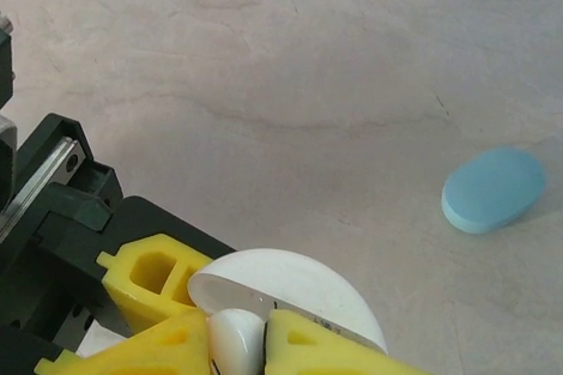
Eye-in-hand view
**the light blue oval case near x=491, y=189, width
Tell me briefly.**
It's about 0.041 m across.

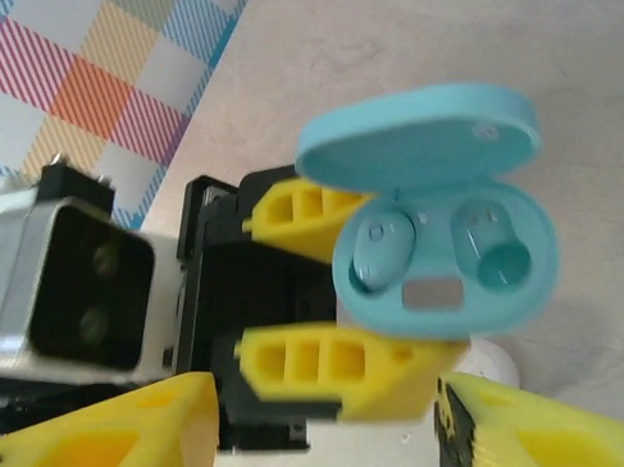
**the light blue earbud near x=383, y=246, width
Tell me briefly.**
It's about 0.015 m across.

